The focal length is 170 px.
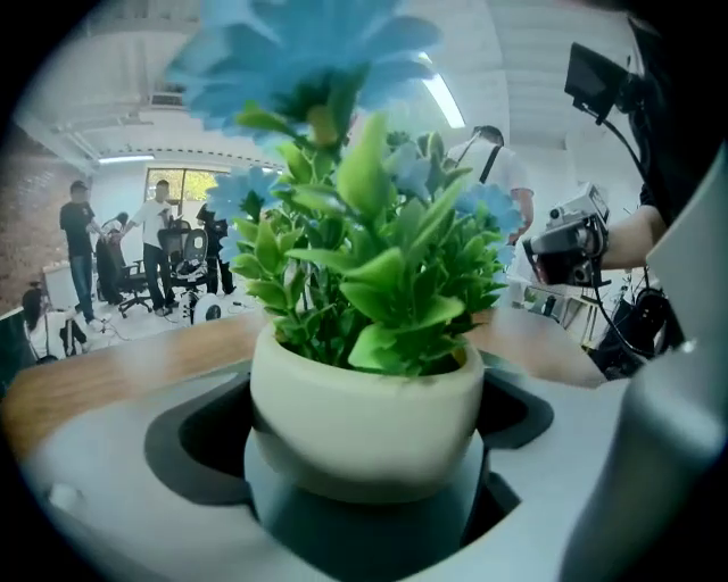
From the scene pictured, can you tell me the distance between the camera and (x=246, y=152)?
9.702 ft

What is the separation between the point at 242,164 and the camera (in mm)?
3234

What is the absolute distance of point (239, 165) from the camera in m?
3.181
